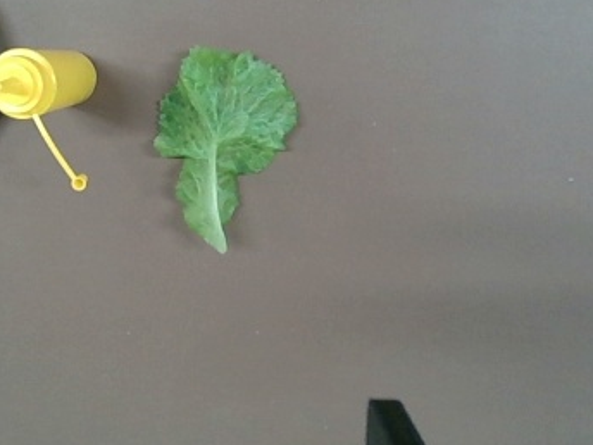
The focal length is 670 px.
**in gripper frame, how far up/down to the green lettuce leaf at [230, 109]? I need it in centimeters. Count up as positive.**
6.5

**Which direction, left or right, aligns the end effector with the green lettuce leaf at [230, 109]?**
right

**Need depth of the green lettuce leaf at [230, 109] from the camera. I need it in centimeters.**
57.4

